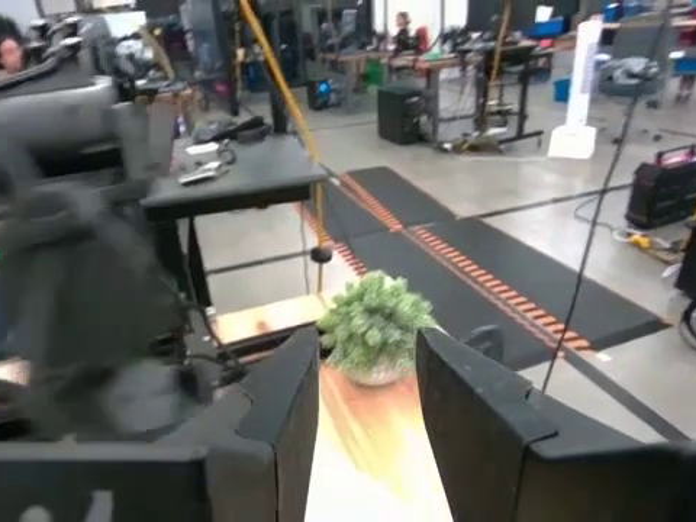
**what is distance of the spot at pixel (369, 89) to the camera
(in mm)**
5966mm

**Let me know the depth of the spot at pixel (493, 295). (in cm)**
233.3cm

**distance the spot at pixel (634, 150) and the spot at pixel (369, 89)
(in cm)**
311.3cm

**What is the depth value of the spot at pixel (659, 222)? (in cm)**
288.4cm

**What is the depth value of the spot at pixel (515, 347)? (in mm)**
1964mm

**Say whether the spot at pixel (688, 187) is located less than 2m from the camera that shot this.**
no

